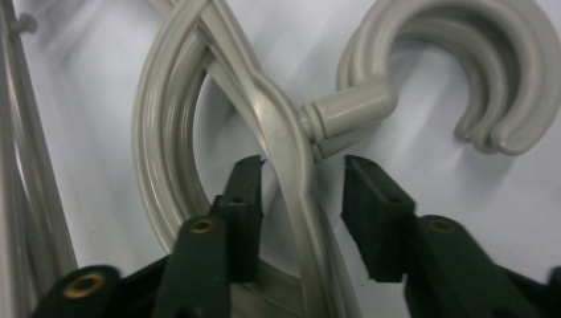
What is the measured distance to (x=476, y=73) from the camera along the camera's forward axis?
0.373 ft

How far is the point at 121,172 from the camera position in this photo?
0.457 feet

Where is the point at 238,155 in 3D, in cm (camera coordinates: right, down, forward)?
(-1.9, -0.2, 13.1)

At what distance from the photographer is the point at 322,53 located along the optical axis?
13.3 centimetres

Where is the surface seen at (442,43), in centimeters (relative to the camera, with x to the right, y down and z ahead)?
(6.7, -4.8, 11.7)

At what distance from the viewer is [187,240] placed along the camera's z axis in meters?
0.06

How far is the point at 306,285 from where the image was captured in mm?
79

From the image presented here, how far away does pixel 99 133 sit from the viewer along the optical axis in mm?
145

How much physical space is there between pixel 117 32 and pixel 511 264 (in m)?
0.21

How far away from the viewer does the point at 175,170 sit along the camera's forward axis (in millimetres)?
110

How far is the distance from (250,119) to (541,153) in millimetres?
114

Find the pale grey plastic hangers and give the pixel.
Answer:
(281, 125)

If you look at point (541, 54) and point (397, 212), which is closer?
point (397, 212)

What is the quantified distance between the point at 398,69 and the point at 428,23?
2.1cm

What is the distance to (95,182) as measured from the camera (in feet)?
0.46

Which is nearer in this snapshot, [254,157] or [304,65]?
[254,157]

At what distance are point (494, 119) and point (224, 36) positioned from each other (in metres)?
0.10
